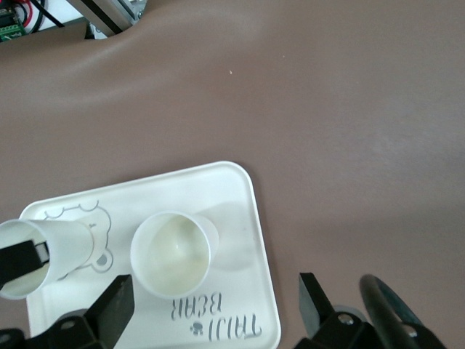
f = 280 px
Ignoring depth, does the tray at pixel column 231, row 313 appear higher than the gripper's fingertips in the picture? No.
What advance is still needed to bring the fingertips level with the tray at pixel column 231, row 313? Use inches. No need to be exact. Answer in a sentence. Looking down the gripper's axis, the fingertips are behind the tray at pixel column 231, row 313 by 5 inches.
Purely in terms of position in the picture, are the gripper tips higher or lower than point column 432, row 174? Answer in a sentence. The gripper tips are lower in the picture.
